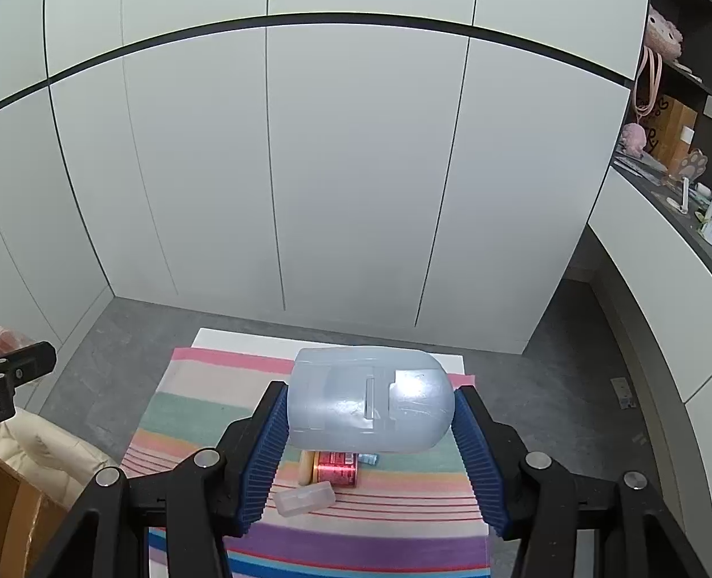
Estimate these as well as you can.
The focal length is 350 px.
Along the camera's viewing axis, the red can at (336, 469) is 441 mm out.
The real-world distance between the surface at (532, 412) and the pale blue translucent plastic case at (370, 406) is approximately 1173 mm.
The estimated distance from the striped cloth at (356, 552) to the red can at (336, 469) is 131 mm.
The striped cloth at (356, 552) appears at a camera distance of 391 mm.
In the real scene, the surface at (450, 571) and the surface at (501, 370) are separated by 922 mm, point to point.
